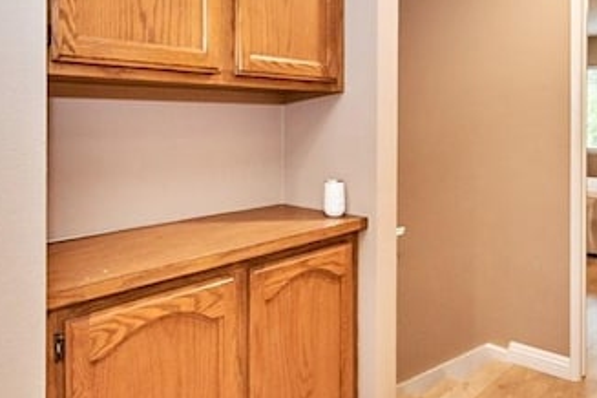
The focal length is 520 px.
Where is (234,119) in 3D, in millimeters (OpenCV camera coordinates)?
(-248, -305, 1949)

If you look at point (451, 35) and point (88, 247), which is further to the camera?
point (451, 35)

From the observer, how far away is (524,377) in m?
2.84

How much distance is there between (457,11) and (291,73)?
1692 mm

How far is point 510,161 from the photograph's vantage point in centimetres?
288

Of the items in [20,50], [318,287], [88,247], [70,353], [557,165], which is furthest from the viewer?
[557,165]

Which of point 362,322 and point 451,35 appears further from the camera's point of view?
point 451,35

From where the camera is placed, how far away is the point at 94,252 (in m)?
1.38

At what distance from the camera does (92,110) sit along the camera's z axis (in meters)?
1.54

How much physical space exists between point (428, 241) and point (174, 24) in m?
2.33

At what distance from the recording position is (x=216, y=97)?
6.15ft

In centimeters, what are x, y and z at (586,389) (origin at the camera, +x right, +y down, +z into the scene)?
(133, 87, 273)

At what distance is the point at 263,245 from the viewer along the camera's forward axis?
152cm

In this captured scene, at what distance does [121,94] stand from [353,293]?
1.03m

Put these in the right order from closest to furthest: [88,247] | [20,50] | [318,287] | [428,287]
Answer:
[20,50] → [88,247] → [318,287] → [428,287]

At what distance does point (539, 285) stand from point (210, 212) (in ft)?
6.07

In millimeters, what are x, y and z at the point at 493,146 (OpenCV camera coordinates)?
(1036, -296, 2921)

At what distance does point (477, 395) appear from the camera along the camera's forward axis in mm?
2652

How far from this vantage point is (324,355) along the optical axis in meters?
1.80

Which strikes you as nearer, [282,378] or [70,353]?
[70,353]

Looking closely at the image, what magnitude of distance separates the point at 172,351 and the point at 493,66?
2.31m

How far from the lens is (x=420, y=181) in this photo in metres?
3.25

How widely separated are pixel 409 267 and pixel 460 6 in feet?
5.17
